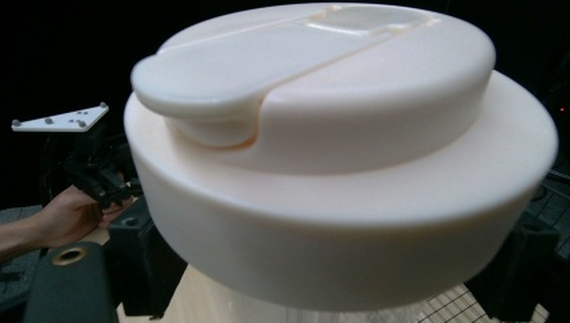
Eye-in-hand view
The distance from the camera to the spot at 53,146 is 0.341 meters.
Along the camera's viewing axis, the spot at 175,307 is 0.334 meters out.
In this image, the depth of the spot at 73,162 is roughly 0.349 meters.
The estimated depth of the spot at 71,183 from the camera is 0.367 meters.
